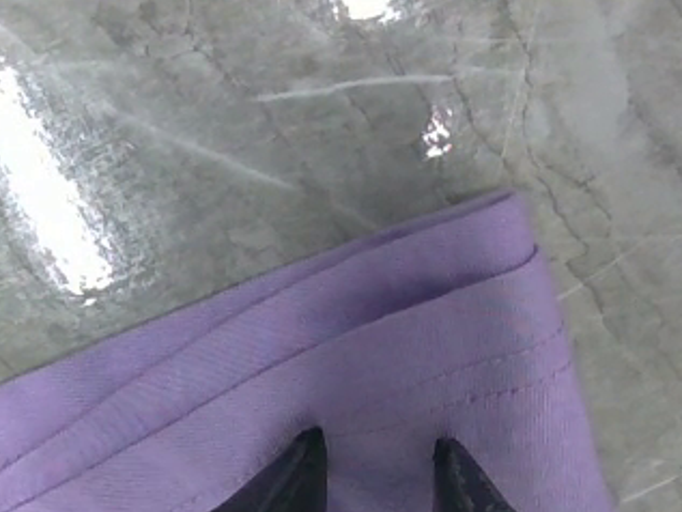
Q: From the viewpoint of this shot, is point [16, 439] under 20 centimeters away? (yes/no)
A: yes
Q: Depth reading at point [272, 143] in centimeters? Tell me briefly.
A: Point [272, 143] lies at roughly 14.2 centimeters from the camera.
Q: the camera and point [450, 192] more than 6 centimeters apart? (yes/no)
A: yes
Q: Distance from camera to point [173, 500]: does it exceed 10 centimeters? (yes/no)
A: yes
